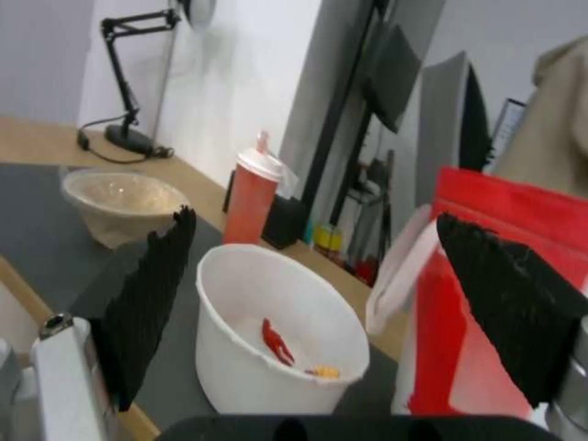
<question>How much distance separates the camera from the white bowl seen at (275, 331)? Measure in centimetres. Digits only.</question>
<answer>49.6</answer>
<question>depth from camera for the surface at (159, 312)
Measure in centimetres. Digits only.</question>
<answer>9.8</answer>
<question>Depth estimate for the surface at (351, 114), please. Measure in centimetres. Digits only.</question>
<answer>138.9</answer>
